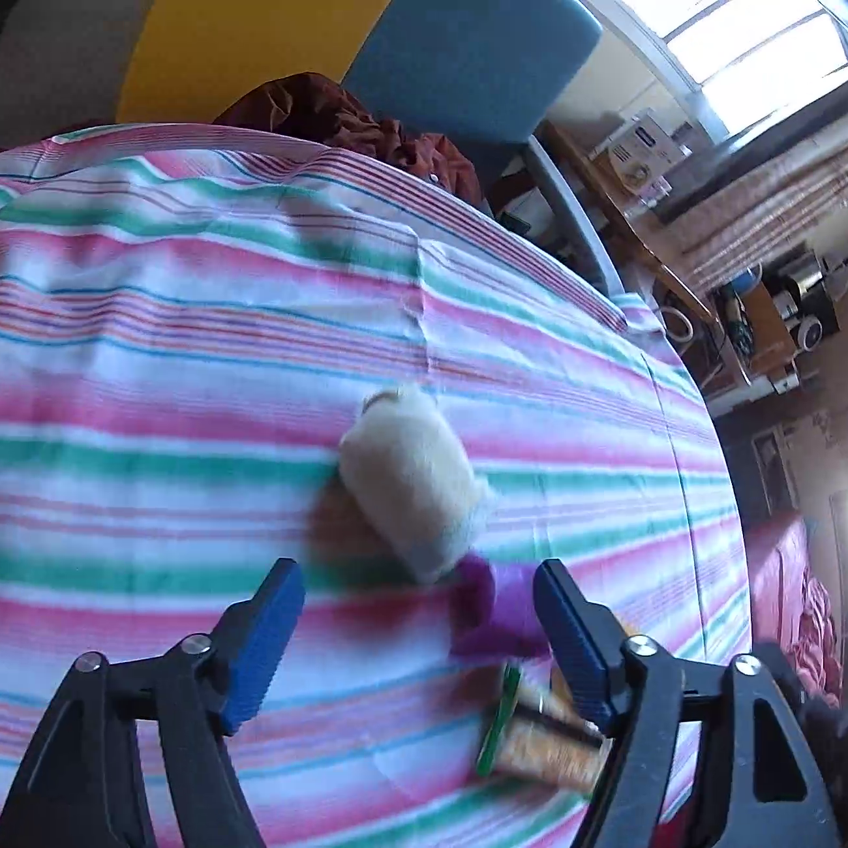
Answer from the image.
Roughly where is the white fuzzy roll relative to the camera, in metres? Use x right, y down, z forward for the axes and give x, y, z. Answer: (-0.004, 0.005, 0.153)
